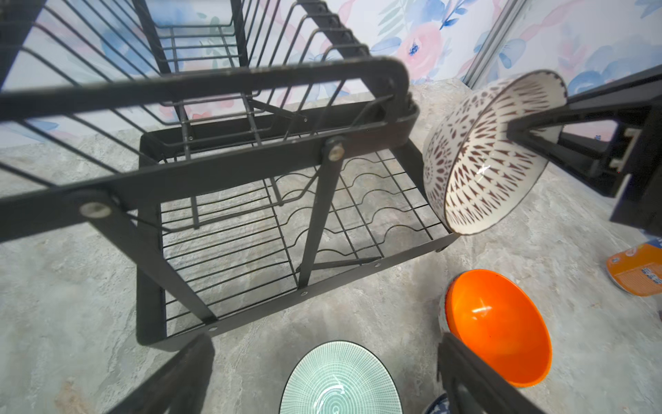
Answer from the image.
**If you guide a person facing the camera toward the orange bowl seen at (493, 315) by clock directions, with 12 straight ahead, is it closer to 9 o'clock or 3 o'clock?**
9 o'clock

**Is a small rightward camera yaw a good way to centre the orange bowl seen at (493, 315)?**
Yes

